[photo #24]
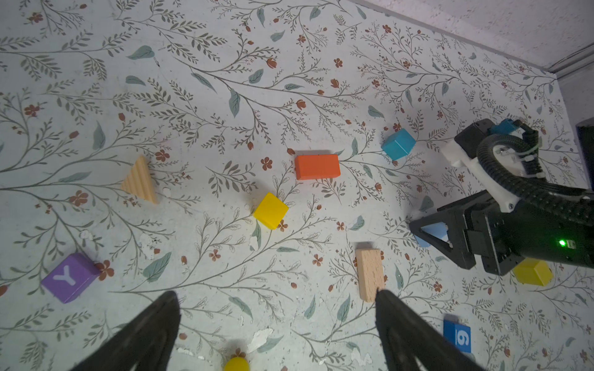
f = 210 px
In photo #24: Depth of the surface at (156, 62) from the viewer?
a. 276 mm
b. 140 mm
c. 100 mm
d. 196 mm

a

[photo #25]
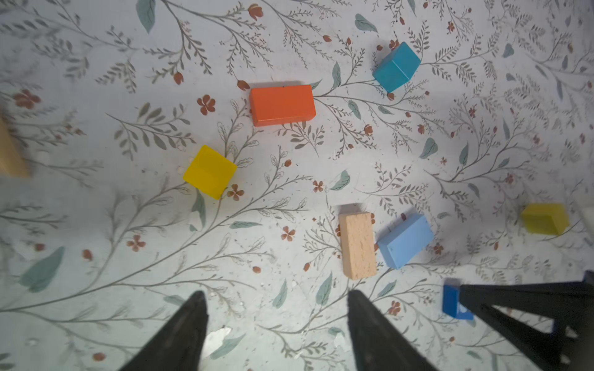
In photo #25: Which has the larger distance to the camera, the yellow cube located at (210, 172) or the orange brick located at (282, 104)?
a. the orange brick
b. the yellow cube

a

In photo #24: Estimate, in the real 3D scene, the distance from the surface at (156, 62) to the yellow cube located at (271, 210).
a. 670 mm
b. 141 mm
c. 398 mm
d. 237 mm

d

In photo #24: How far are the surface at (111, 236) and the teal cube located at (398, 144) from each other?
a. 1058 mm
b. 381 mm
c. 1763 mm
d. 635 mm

b

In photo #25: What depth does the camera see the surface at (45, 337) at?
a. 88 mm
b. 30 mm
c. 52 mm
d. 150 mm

d

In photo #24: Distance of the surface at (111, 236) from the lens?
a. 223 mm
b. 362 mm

a

